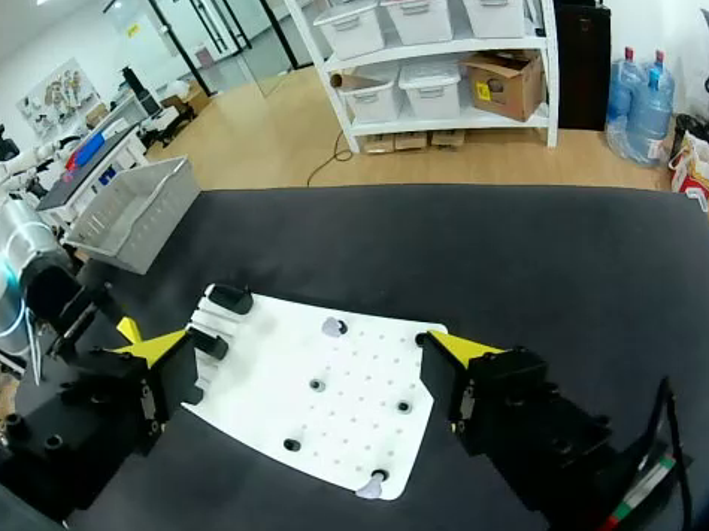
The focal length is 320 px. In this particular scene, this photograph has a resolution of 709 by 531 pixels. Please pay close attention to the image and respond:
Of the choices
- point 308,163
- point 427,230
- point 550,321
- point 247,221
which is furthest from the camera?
point 308,163

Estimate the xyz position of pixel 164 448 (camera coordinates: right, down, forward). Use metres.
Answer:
(-0.202, 0.218, 0.266)

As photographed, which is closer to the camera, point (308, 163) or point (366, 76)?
point (366, 76)

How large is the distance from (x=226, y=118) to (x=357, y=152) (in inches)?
77.25

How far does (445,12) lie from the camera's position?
941mm

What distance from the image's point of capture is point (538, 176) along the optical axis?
1.268 meters

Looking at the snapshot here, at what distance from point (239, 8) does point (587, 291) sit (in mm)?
3934

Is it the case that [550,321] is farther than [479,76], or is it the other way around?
[479,76]

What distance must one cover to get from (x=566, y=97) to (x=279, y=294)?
1.746m

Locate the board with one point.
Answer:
(330, 401)

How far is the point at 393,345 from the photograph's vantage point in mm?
275

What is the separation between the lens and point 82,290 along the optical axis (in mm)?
280

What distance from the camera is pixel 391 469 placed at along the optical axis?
8.33 inches

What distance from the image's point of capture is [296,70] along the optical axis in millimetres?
3137

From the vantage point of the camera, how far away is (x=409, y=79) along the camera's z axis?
134.6 cm

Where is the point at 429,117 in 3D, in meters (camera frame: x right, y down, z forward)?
(0.402, -0.749, 1.468)

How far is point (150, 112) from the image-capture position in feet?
9.909

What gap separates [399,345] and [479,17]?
1332 mm
